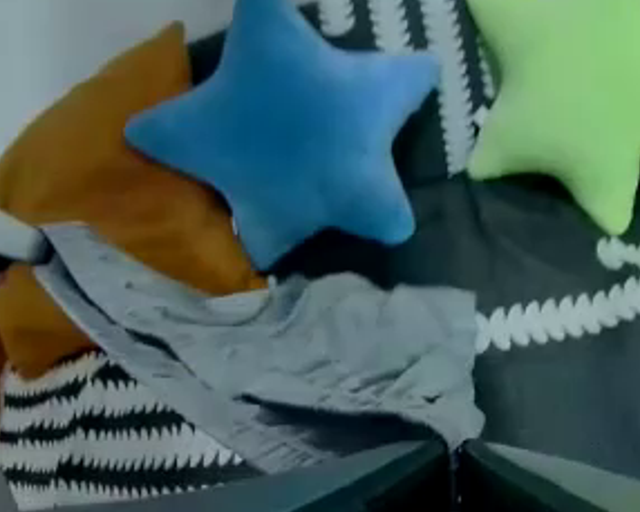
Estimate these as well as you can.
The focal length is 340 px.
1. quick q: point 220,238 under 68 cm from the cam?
yes
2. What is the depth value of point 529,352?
Point 529,352 sits about 28.1 cm away.
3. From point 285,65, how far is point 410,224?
Roughly 24.9 cm in a straight line.
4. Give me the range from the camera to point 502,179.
Approximately 45.6 cm.
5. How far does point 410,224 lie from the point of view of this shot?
I'd say 45.2 cm.
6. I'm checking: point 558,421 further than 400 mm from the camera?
no
